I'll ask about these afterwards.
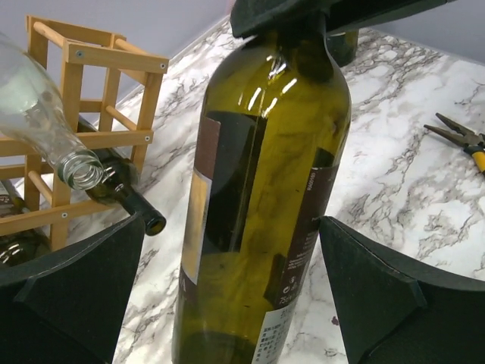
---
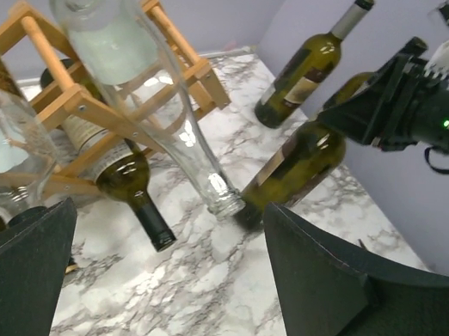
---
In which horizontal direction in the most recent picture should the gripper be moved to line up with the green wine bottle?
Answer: right
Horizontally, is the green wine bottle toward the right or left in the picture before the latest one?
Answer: left
